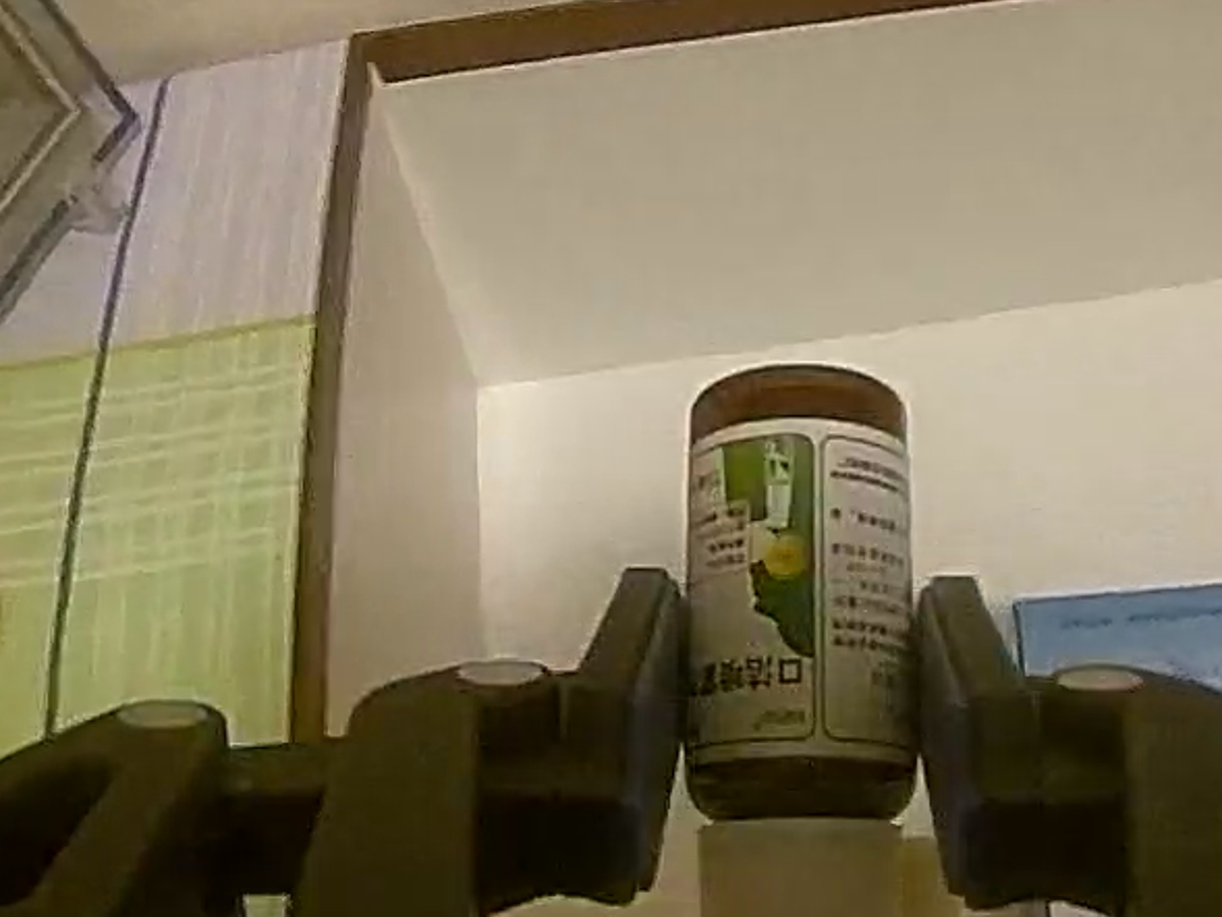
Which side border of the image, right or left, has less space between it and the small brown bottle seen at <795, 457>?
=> right
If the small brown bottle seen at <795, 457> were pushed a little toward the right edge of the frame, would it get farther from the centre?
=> yes
